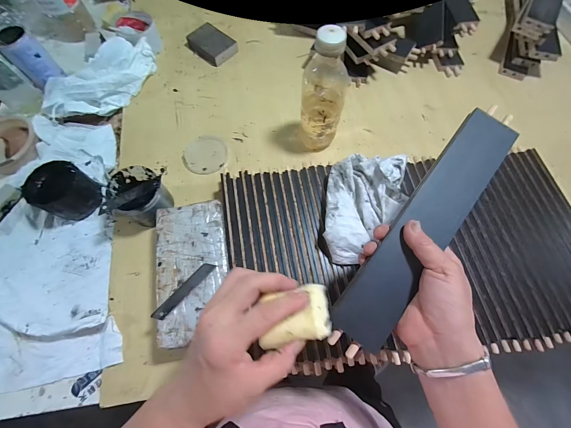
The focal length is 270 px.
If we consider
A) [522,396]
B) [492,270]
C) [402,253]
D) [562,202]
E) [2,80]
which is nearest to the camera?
[402,253]

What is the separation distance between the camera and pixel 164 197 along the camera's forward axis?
460 millimetres

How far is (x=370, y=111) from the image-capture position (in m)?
0.580

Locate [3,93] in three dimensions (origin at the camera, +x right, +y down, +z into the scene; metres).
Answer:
(-0.569, -0.244, 0.546)

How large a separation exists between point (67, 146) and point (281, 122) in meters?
0.426

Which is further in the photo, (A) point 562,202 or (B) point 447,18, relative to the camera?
(B) point 447,18

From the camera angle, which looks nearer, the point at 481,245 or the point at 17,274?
the point at 481,245

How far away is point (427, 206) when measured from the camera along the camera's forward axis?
0.283m

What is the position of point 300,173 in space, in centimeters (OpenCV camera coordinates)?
(2.6, -6.9, 45.7)

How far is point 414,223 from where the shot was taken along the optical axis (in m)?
0.266

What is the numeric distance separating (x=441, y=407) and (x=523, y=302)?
254 millimetres

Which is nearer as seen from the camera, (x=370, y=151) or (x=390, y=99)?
(x=370, y=151)

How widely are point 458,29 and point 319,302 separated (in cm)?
67.1

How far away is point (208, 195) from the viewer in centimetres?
50.0

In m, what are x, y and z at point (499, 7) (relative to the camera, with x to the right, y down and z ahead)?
(0.560, -0.541, 0.706)

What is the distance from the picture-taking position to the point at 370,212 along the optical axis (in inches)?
15.31

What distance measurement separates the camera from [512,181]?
453mm

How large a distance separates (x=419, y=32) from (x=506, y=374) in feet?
4.890

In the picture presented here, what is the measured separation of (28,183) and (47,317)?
220 millimetres

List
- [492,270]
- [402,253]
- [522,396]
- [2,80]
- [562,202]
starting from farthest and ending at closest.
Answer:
[522,396] → [2,80] → [562,202] → [492,270] → [402,253]

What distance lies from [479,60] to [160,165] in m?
0.759

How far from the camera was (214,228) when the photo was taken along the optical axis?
406 mm

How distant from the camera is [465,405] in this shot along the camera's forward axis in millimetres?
220
